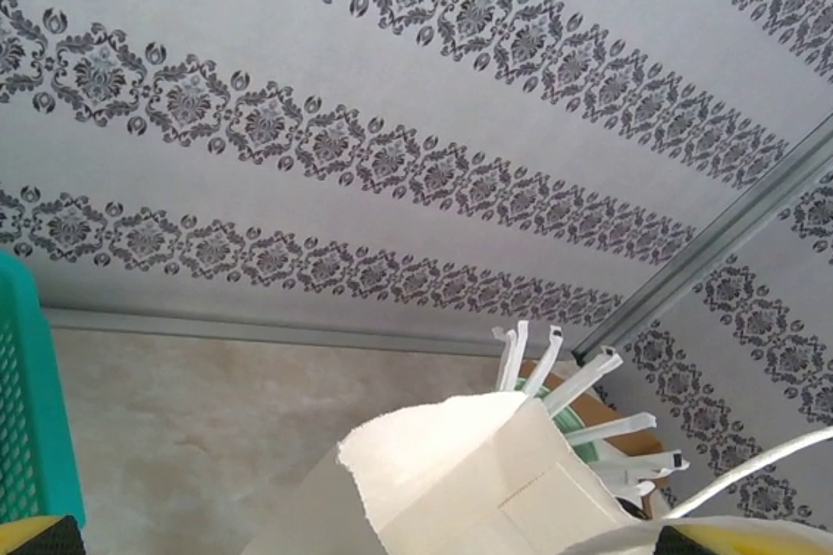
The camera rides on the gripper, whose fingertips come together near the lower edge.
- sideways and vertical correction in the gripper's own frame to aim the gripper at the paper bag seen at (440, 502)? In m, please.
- 0.034 m to the right, 0.116 m down
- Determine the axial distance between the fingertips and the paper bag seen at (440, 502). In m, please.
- Roughly 0.141 m
